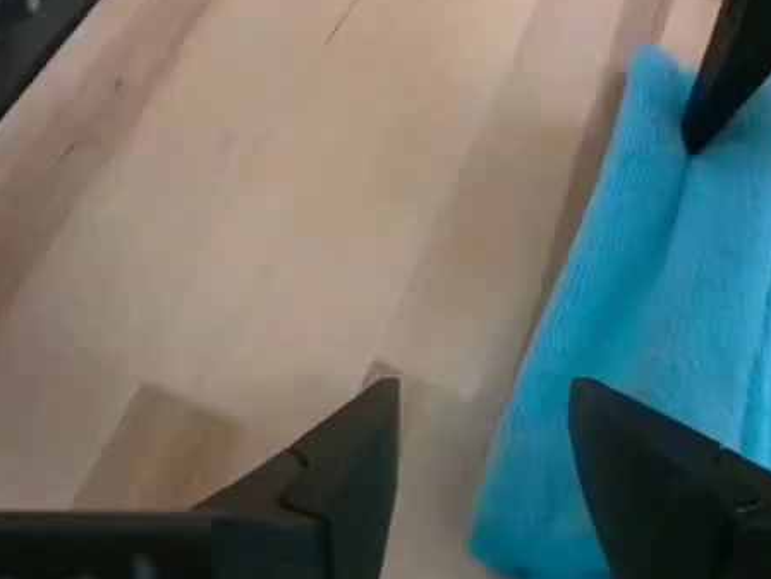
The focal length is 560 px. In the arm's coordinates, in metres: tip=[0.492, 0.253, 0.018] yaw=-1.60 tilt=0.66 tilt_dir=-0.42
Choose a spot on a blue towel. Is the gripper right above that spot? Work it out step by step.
Blue towel: at (737, 308)
Where the gripper would land: (438, 405)
Offset right in the image ≈ 0.074 m
Offset up in the image ≈ 0.025 m
Image right, in the arm's axes = (cos(yaw), sin(yaw)) = (cos(-1.60), sin(-1.60)) = (-0.029, -1.000)
Image up, in the arm's axes = (-sin(yaw), cos(yaw)) = (1.000, -0.029)
Move = offset right * image right + offset up * image up = 0.074 * (-0.029, -1.000) + 0.025 * (1.000, -0.029) = (0.023, -0.075) m
Target = tip + move = (0.492, 0.253) + (0.023, -0.075) = (0.515, 0.178) m
Length of the move = sqrt(0.023^2 + (-0.075)^2) = 0.078 m
Lined up (within 0.02 m)? 0.078 >= 0.02, so no
